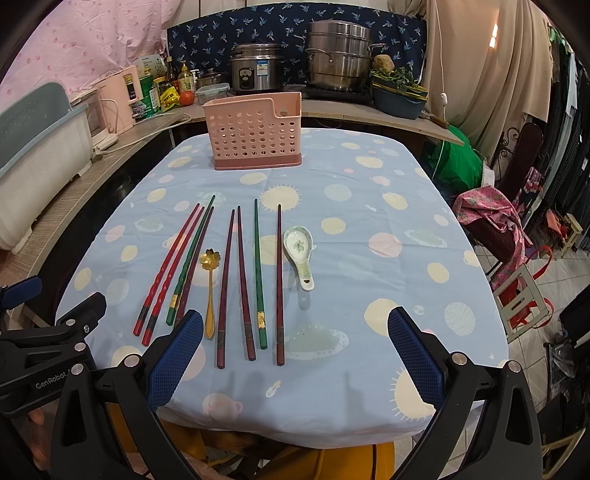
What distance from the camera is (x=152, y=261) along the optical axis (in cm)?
28.1

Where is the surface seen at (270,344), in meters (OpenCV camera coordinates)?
(-0.026, 0.096, 0.213)

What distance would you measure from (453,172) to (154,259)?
1083 millimetres

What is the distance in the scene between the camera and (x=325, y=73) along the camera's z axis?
2.309 feet

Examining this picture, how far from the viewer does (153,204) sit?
372 millimetres

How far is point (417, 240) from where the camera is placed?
30.5cm

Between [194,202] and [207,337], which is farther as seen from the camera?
[194,202]

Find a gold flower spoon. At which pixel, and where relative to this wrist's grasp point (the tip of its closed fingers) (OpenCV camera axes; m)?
(209, 288), offset (-0.105, 0.011, 0.126)

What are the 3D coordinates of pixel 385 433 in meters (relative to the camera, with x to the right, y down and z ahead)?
(0.085, 0.177, 0.152)

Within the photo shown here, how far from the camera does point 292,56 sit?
0.908 metres

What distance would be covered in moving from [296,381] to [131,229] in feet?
1.179

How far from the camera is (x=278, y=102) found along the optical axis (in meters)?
0.393

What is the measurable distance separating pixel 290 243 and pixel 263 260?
0.043 meters

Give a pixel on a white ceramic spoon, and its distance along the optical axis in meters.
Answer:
[301, 255], 0.285 meters

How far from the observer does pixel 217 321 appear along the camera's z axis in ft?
0.748

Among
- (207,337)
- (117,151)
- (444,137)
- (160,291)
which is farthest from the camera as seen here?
(444,137)

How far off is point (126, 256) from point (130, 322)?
4.76 inches

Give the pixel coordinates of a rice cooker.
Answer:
(256, 72)

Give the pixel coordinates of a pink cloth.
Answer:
(494, 218)

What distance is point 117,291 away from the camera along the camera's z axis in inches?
9.60

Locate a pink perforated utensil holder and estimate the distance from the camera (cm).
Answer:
(254, 131), 38.4 cm

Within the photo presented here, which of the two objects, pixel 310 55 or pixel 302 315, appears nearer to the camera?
pixel 302 315
